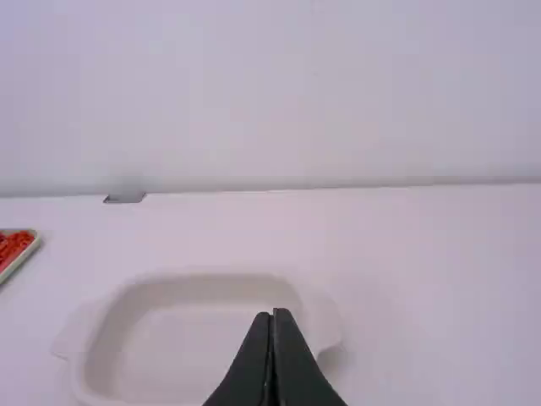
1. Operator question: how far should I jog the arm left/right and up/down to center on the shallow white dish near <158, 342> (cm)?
left by 11.0 centimeters and down by 18.2 centimeters
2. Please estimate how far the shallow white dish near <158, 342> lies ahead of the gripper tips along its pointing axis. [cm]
15.7 centimeters
